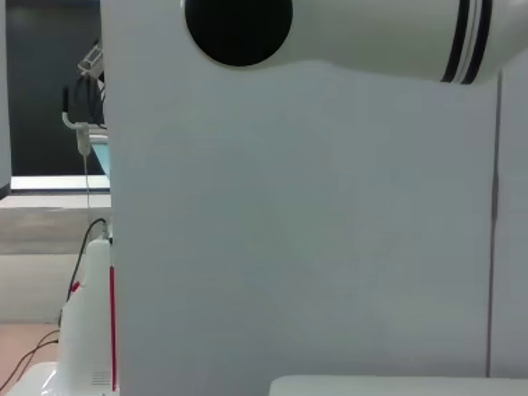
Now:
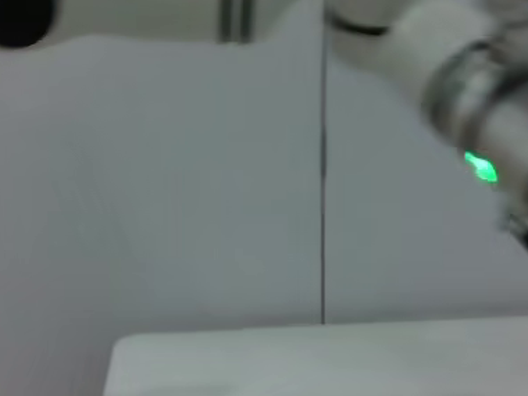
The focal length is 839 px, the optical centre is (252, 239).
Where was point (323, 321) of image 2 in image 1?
[489, 372]
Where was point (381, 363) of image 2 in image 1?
out of view
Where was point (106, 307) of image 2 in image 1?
[265, 346]
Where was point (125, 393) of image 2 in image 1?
out of view
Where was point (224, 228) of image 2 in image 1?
[389, 272]
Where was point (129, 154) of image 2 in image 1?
[297, 194]
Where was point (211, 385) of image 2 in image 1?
out of view
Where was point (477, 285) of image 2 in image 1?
out of view
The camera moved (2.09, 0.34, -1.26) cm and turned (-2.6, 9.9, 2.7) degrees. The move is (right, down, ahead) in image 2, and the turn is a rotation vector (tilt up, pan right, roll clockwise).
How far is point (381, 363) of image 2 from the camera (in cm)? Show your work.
In image 1: out of view, so can't triangulate
Depth ≈ 76.2 cm
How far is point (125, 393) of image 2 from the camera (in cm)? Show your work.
In image 1: out of view, so can't triangulate
Depth ≈ 70.1 cm
